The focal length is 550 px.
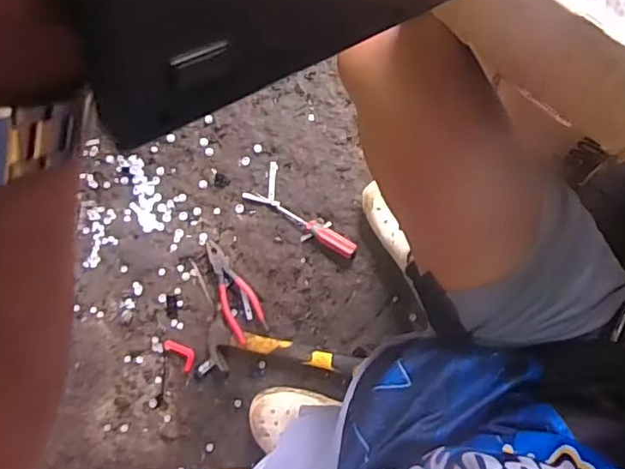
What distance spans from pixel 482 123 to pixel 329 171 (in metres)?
0.476

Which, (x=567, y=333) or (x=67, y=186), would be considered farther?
(x=567, y=333)

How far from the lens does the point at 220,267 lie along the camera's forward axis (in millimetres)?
905

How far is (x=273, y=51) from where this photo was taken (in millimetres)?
163

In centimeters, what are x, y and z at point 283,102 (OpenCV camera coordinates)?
(-4.6, -21.8, 89.7)

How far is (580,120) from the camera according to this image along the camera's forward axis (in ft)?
1.193

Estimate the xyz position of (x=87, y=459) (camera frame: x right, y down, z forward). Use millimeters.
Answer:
(-342, 344, 937)

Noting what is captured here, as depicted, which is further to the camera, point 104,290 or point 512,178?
point 104,290

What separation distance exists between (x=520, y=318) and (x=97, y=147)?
77.6cm

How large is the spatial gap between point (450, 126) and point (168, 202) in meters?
0.630

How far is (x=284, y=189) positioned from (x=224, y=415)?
36.8 cm

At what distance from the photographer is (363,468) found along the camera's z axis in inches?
17.64

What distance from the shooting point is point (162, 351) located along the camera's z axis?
93.6 centimetres

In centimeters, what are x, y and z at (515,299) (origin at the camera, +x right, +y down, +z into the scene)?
(17.3, 5.5, 45.6)

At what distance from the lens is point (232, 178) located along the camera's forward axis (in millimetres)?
919

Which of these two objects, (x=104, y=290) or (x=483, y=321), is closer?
(x=483, y=321)

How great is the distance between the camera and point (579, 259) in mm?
444

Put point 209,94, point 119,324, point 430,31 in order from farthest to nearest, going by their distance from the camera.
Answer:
point 119,324
point 430,31
point 209,94

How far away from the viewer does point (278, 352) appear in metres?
0.881

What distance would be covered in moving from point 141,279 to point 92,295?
0.282 ft

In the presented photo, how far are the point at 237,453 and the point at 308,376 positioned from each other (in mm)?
166

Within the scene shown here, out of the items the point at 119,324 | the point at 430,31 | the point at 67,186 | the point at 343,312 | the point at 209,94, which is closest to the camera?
the point at 209,94

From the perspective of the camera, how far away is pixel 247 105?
90.1 cm
